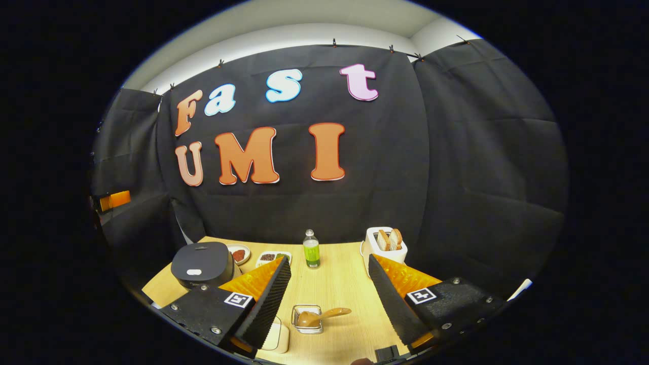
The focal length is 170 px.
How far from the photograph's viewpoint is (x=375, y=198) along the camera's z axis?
82.7 cm

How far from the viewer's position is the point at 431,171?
75.7cm

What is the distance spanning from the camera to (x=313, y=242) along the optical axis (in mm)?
602

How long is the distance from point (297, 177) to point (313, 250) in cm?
40.2

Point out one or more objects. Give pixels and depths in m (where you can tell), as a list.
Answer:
- cooker [202, 263]: 0.337 m
- white rice box [277, 338]
- wire chopstick holder [307, 319]
- green bottle [311, 251]: 0.600 m
- table [345, 284]: 0.496 m
- white toaster [385, 256]

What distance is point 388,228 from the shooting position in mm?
630

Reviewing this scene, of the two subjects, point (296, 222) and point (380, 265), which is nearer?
point (380, 265)

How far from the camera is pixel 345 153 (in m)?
0.776

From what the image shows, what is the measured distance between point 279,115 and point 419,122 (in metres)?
0.761

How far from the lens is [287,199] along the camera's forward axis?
0.816m

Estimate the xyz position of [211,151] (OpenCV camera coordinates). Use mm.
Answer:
(-648, -223, 736)

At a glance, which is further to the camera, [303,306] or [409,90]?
[409,90]

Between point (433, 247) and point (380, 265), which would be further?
point (433, 247)

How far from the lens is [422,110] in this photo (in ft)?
2.362

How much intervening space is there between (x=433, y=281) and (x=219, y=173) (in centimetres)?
98.7

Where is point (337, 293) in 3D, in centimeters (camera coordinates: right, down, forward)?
(4.4, 42.3, 44.8)

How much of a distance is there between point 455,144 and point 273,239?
3.750 feet

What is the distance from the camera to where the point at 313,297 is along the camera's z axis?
427mm
